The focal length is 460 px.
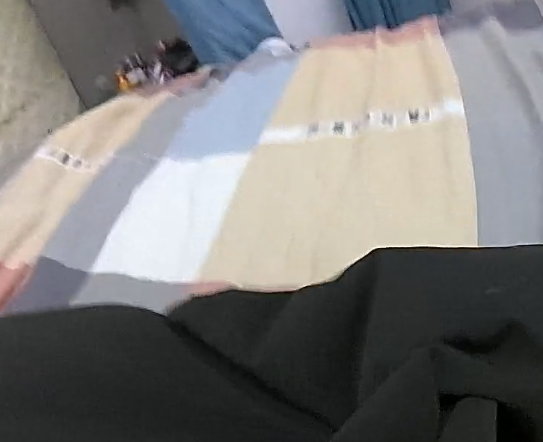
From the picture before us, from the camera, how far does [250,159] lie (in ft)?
1.652

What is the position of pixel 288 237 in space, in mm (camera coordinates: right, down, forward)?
(14, 14, 372)

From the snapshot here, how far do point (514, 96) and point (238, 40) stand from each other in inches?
33.01

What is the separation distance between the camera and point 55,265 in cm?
51.9

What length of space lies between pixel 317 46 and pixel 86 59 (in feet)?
2.712

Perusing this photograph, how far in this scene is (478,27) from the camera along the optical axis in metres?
0.527

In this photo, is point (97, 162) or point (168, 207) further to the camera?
point (97, 162)

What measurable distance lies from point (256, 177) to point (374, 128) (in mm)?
125

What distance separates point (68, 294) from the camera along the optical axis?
1.533 feet

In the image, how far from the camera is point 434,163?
353mm

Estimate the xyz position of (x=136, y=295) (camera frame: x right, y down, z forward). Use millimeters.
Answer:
(-127, 63, 411)

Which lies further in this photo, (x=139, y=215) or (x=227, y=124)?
(x=227, y=124)

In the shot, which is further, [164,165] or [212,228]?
[164,165]

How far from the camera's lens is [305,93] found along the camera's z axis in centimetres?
57.4

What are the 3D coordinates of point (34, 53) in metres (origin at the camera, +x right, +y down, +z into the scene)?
(-0.633, -0.449, 1.029)

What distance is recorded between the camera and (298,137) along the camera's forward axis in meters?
0.493

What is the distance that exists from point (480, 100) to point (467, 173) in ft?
0.366

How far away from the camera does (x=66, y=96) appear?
1.131m

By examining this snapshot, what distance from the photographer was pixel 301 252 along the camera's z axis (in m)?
0.350

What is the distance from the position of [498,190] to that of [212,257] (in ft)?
0.789

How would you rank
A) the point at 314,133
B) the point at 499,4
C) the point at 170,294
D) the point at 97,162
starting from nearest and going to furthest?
the point at 170,294
the point at 314,133
the point at 499,4
the point at 97,162

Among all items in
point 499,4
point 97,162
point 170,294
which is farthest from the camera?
point 97,162

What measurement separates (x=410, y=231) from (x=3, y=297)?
532 millimetres
